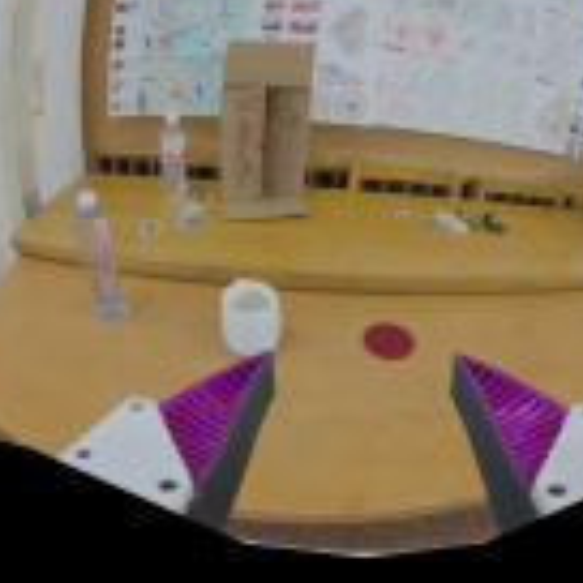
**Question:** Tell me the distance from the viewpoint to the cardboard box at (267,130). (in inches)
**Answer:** about 34.5 in

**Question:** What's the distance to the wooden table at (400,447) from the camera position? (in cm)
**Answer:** about 46.4 cm

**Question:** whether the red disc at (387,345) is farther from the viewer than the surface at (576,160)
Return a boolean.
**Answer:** false

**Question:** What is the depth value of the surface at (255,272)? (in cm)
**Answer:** about 72.2 cm

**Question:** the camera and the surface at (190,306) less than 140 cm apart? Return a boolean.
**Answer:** true

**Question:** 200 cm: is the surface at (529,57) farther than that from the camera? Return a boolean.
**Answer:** false

